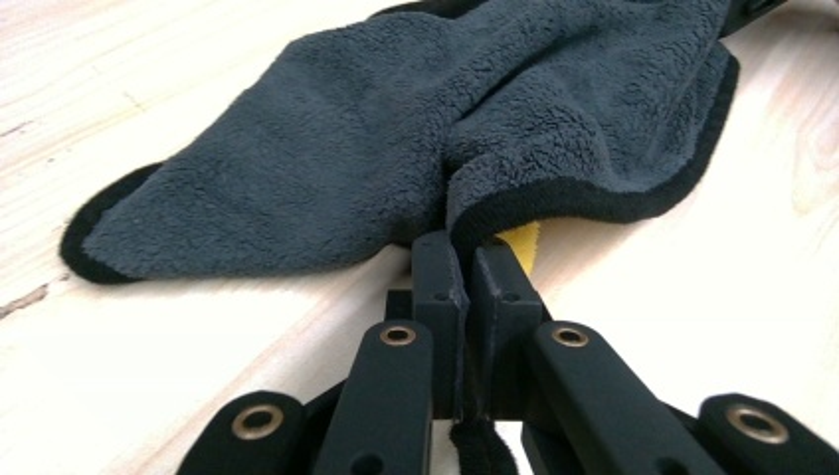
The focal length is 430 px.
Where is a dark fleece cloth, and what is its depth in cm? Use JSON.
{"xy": [543, 103], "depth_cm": 14.2}
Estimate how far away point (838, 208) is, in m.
0.201
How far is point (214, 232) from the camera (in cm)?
15.4
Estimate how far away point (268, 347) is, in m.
0.147
